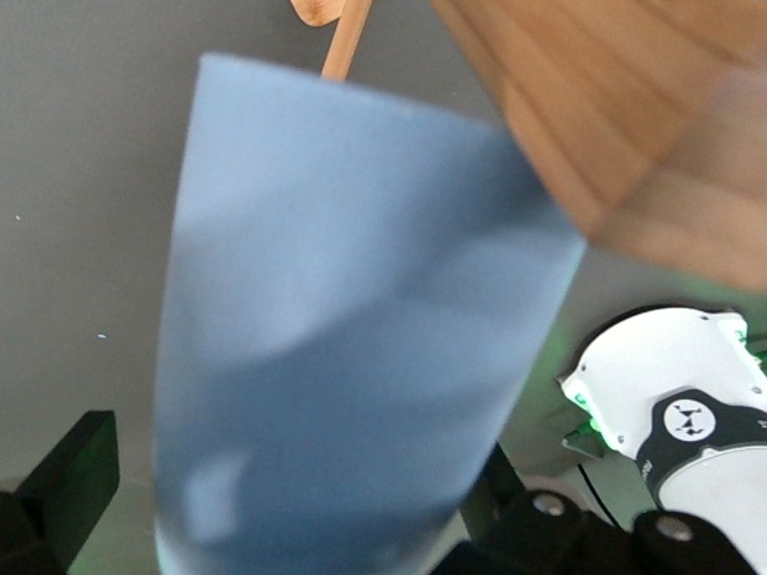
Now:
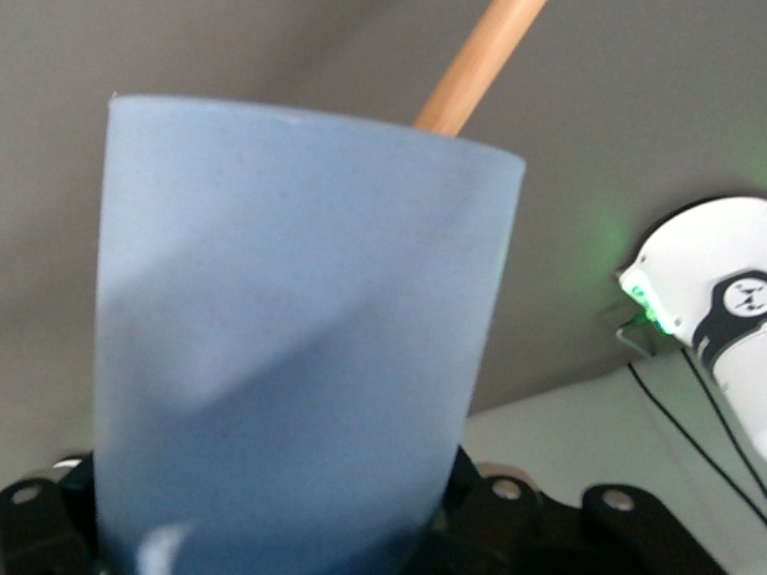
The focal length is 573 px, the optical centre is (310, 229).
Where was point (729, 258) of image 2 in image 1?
[666, 374]
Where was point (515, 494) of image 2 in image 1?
on the gripper
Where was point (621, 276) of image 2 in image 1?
[563, 383]
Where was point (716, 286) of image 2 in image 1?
[655, 405]
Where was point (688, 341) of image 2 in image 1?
[633, 461]
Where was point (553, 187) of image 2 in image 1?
hidden
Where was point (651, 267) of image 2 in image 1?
[591, 377]
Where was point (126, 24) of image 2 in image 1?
[33, 144]
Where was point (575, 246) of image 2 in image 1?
hidden
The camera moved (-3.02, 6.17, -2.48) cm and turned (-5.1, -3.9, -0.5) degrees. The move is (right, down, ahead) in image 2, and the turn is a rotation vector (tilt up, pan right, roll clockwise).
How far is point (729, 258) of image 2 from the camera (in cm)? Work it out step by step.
Same point in image 1: (666, 374)
Lens distortion: small
With the camera's turn undone = (666, 374) rotated by (5.1, 3.9, 0.5) degrees = (714, 329)
Disparity in y = 329 − 258 = 71 px
Pixels from centre = 329 − 229 = 100 px
Depth = (focal length × move down − pixels from centre × move ahead) ÷ disparity = (573 × 6.17 − 100 × (-2.48)) ÷ 71 = (3535.41 − (-248)) ÷ 71 = 3783.41 ÷ 71 = 53.3 cm
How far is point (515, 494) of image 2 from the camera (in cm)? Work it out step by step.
Same point in image 1: it moves with the camera, so can't triangulate
Depth by eye ≈ 11.0 cm
